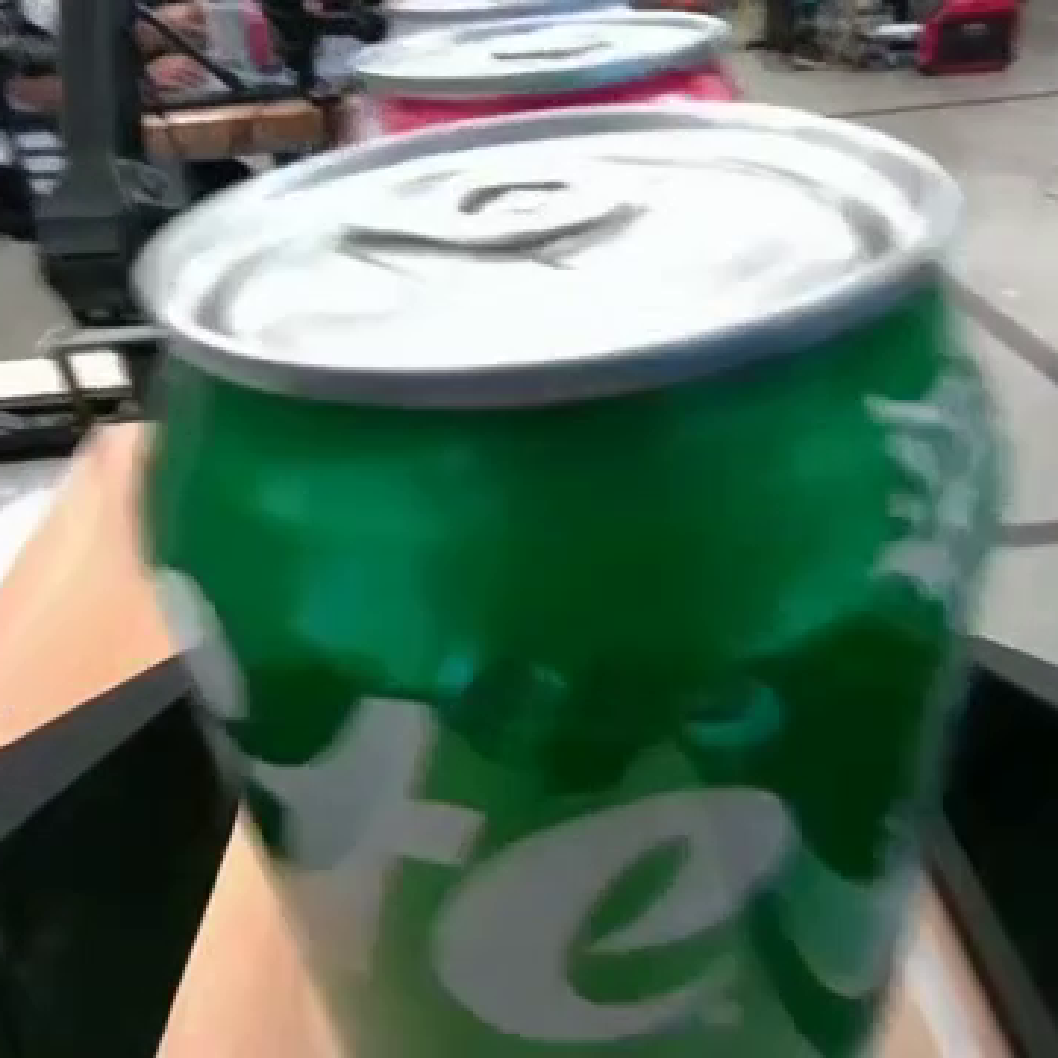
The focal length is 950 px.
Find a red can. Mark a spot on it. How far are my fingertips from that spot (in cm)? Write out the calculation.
Where the fingertips would meet: at (583, 689), depth ≈ 10.9 cm
Red can: at (609, 57), depth ≈ 13.4 cm
Ahead = object depth - fingertip depth = 13.4 - 10.9 = 2.5 cm
Right of the fingertips ≈ 0.6 cm
Down from the fingertips ≈ -8.5 cm
Straight-line distance = √(ahead² + right² + down²) = √(2.5² + 0.6² + (-8.5)²) = 8.9 cm
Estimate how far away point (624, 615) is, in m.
0.056
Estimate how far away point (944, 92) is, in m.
4.620
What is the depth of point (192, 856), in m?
0.089
